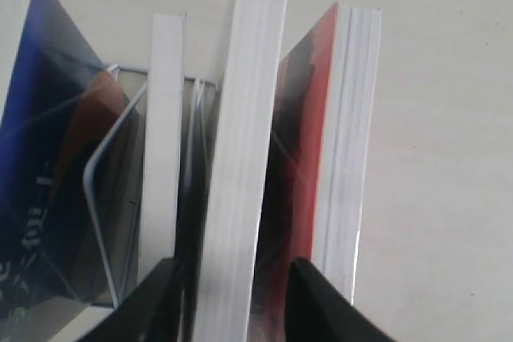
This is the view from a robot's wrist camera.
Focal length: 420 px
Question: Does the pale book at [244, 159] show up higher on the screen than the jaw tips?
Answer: Yes.

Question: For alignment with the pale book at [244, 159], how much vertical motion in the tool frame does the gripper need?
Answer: Up 29 millimeters.

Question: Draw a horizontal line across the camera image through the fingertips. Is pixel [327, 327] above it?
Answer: No.

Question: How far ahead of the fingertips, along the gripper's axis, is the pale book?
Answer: 28 millimeters.

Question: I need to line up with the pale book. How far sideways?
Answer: Right 3 millimeters.

